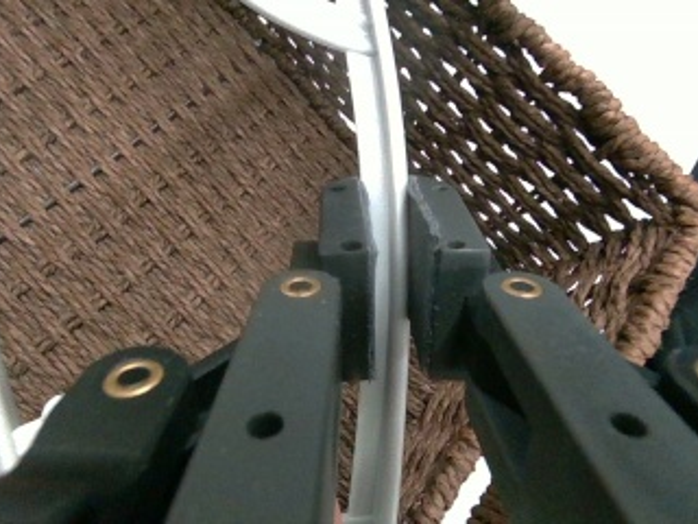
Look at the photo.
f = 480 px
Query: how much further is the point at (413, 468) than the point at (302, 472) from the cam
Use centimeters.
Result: ~13.4 cm.
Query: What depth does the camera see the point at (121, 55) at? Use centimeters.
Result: ~23.4 cm.
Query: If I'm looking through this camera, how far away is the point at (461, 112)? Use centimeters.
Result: ~19.4 cm.
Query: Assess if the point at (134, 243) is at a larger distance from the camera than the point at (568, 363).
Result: Yep.
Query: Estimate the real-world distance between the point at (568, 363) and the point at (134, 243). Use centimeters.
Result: ~19.5 cm.
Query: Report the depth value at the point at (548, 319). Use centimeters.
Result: ~7.0 cm.
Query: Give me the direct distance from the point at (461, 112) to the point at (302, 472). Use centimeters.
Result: ~17.7 cm.
